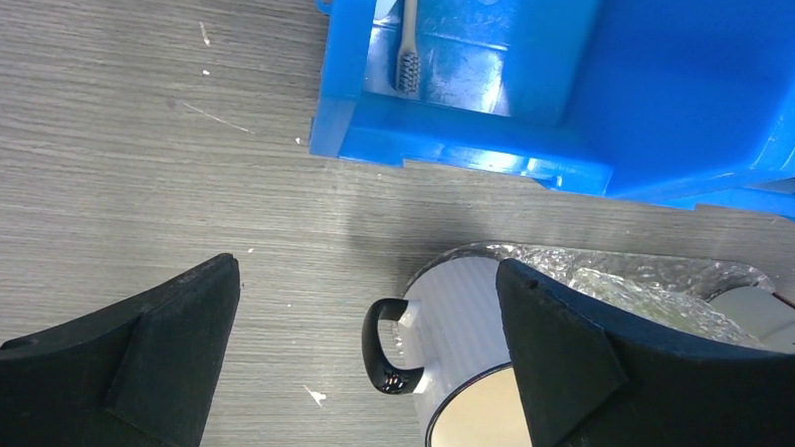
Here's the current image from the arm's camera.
Say how far the tool tip is from the blue bin located at (612, 76).
Answer:
0.153m
Lateral offset direction of the toothbrush located at (407, 73) relative to the TCP: left or right?
Answer:
Right
How far is the mug located at (457, 380) displaced sideways from the gripper fingers?
Answer:
Right by 0.039m
From the tips of the fingers, how far forward along the approach axis is the toothbrush located at (407, 73)?
Answer:
0.106m
